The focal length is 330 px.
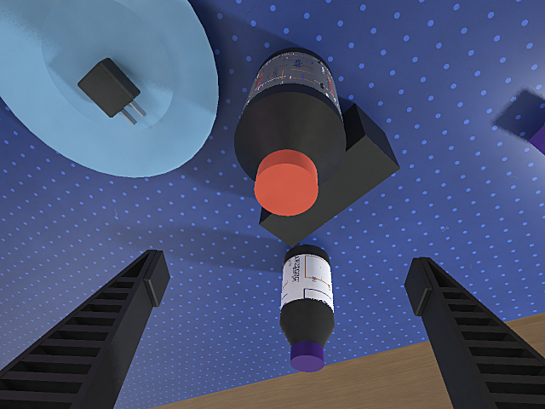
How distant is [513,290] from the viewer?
1.280 feet

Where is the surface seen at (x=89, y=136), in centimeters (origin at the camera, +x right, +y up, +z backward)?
(-16.5, 6.1, -29.7)

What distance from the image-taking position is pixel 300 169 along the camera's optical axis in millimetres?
147

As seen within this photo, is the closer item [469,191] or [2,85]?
[2,85]

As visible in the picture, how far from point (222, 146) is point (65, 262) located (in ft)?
0.923

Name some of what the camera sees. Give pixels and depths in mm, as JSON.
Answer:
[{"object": "plug", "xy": [111, 89], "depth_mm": 255}, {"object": "block", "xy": [346, 184], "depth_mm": 248}, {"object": "bottle", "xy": [290, 131], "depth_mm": 162}, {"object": "plate", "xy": [140, 49], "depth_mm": 253}]

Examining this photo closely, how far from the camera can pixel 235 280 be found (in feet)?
1.378

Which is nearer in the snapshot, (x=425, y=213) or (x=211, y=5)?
(x=211, y=5)

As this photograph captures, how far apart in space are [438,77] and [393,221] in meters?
0.144

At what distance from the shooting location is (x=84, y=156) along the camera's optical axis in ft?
0.991

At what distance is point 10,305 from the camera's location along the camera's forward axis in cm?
49.7

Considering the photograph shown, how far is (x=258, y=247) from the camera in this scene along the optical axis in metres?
0.380

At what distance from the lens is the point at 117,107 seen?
0.264 metres

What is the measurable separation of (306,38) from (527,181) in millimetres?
238

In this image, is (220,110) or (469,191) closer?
(220,110)

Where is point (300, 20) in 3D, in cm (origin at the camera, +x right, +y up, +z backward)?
(2.0, 13.2, -23.6)

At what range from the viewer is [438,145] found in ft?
0.939

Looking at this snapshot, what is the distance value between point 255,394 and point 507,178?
2.709 m
